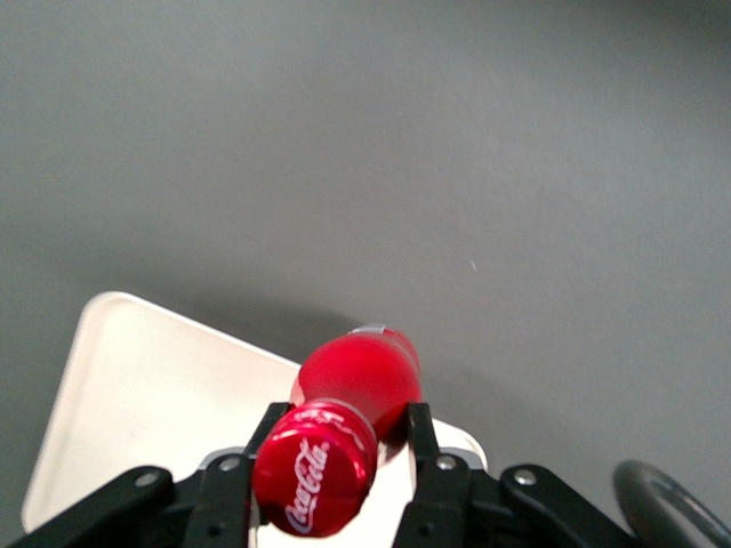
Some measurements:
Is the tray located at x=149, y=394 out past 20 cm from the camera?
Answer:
Yes
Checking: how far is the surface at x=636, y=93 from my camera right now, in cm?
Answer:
The distance between the lens and the surface at x=636, y=93 is 34.0 cm.
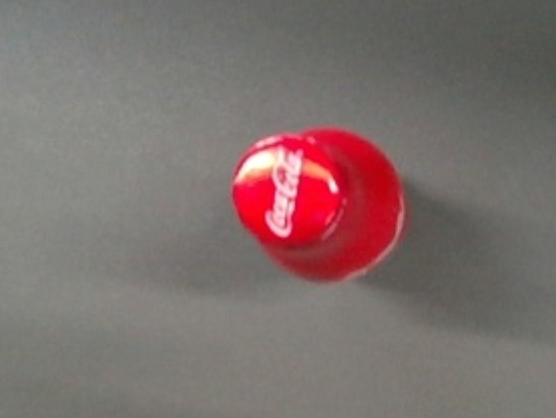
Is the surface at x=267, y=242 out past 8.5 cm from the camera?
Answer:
Yes
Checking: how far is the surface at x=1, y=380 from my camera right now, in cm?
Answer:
The distance between the lens and the surface at x=1, y=380 is 38.1 cm.
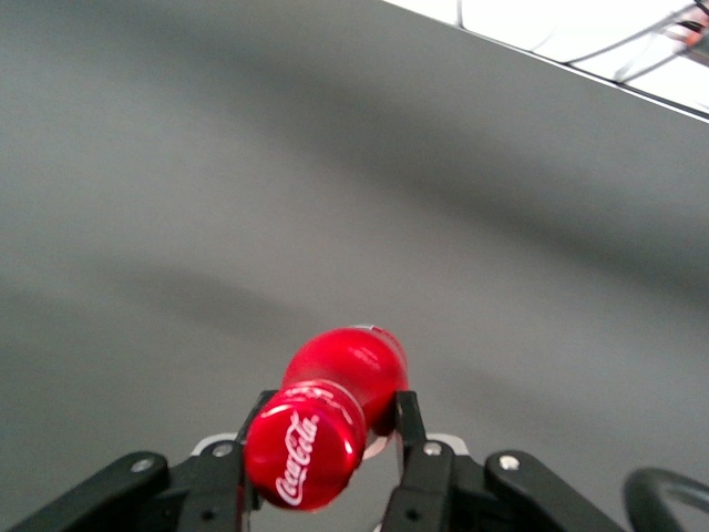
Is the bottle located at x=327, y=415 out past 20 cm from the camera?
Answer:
No
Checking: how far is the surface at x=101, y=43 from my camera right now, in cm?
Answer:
The distance between the lens and the surface at x=101, y=43 is 50.3 cm.
